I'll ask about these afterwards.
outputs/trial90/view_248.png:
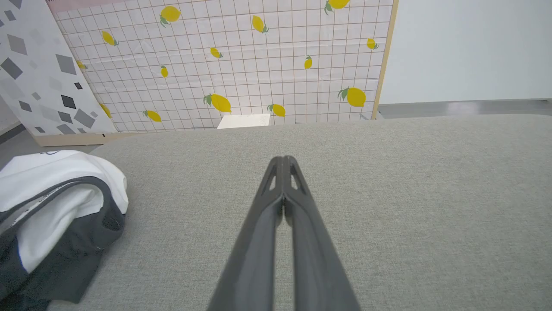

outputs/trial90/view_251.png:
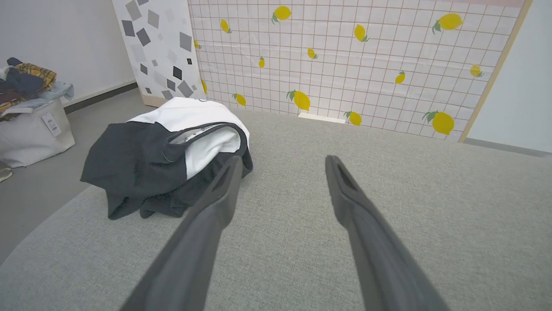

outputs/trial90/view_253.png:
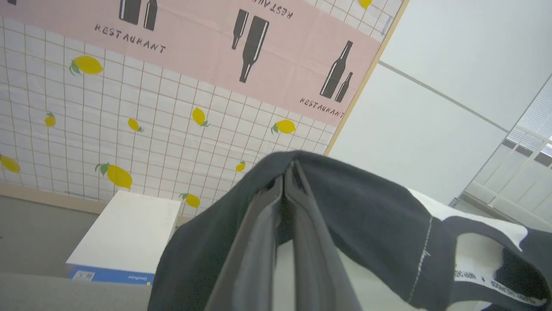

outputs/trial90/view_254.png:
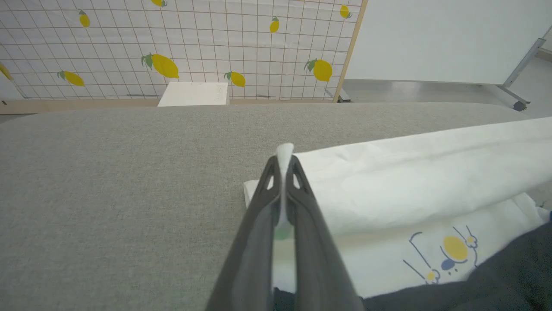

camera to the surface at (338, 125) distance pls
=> 32.7 cm
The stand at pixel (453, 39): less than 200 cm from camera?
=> yep
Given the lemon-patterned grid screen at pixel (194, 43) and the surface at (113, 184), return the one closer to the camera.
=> the surface at (113, 184)
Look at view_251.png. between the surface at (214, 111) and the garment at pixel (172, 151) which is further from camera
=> the surface at (214, 111)
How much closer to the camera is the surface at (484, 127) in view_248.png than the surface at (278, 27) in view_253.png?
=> 17.6 cm
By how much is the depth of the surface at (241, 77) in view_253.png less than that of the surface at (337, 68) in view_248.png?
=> 18.4 cm
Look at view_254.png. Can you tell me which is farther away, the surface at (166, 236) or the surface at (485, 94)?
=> the surface at (485, 94)
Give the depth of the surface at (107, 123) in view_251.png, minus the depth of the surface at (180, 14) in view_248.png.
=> 48.7 cm
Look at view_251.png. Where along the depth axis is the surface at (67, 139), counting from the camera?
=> 99.0 cm
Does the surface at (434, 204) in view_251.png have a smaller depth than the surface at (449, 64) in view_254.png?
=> yep
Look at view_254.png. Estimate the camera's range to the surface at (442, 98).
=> 116.4 cm
